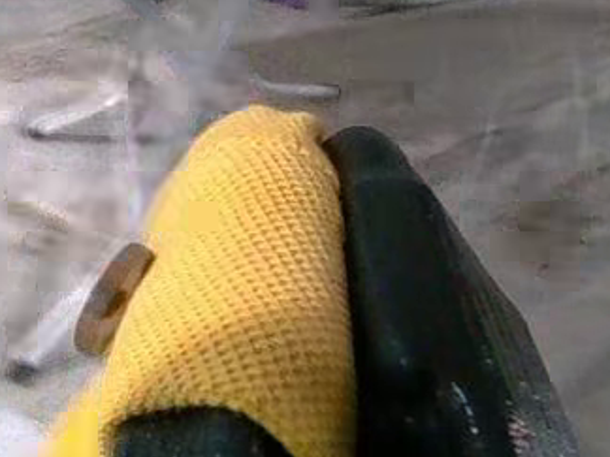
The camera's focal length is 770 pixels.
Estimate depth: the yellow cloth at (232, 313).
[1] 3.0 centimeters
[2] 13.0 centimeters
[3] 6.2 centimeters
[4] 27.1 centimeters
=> 3
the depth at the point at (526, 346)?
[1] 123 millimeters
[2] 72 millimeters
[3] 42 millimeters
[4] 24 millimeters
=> 2
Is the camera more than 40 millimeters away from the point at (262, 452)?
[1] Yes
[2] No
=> 1
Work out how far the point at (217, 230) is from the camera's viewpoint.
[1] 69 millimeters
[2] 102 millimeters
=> 1
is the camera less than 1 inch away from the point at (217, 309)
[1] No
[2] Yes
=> 1
